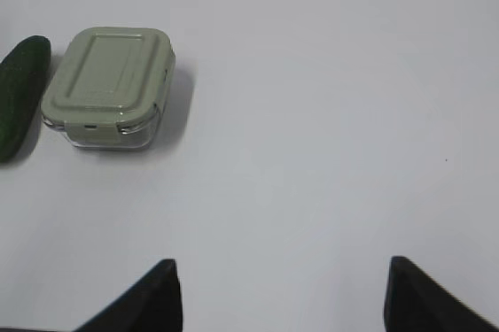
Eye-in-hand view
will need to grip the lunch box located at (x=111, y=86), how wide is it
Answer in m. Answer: I'd say 0.110 metres.
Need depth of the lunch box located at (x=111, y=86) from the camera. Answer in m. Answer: Depth: 0.413 metres.
